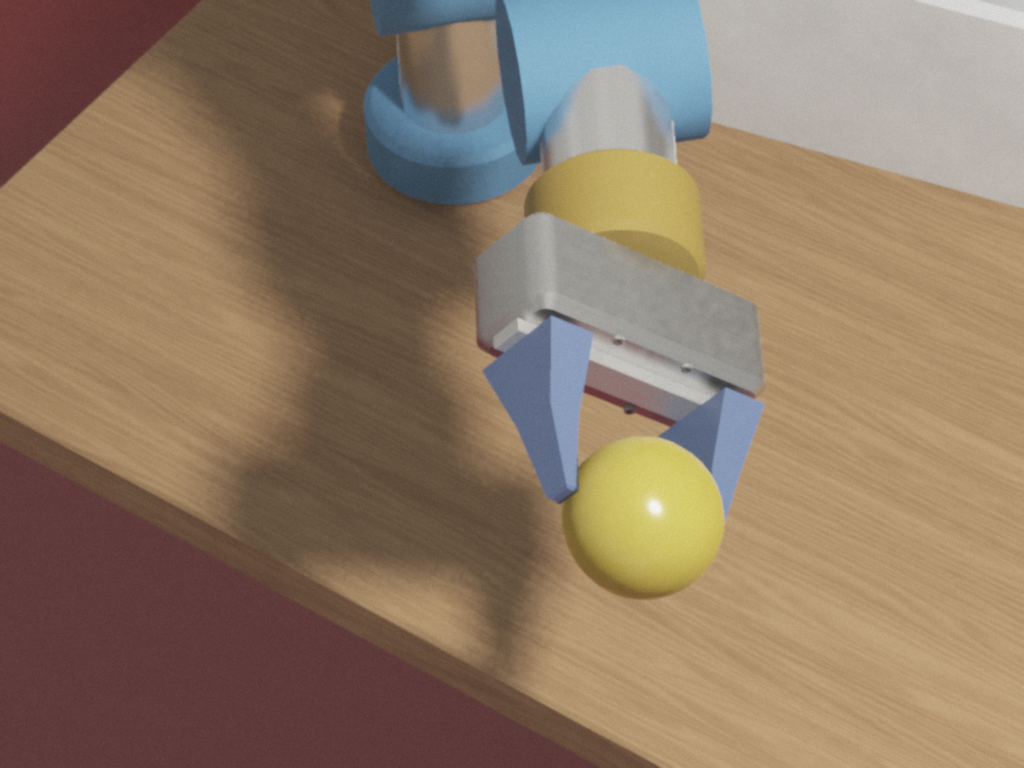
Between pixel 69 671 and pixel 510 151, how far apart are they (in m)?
1.059

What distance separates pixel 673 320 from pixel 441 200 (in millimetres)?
405

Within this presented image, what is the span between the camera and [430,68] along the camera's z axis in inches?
60.31

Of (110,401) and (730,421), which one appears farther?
(110,401)

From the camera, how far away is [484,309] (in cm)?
117.5

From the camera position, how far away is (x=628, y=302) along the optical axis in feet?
3.854

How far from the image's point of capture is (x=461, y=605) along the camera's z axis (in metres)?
1.411

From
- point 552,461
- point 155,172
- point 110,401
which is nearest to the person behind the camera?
point 552,461

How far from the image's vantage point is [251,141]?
1.614 metres

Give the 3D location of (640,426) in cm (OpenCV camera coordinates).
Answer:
(6.2, 2.1, 147.9)

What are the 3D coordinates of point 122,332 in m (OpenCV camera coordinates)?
(-0.195, -0.026, 1.527)

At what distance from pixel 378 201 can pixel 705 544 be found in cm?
49.9

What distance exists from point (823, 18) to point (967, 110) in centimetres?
8.6

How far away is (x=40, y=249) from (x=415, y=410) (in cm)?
22.5

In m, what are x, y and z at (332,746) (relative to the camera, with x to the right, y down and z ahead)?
(-0.143, 0.290, 2.436)

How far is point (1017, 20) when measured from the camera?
58.49 inches

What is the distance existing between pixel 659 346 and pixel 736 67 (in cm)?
43.2

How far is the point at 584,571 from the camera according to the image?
114.0 centimetres

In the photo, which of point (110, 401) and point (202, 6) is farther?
point (202, 6)

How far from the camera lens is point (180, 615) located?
2.525 meters

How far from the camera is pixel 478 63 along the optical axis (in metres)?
1.532

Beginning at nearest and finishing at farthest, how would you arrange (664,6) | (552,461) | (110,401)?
(552,461)
(664,6)
(110,401)
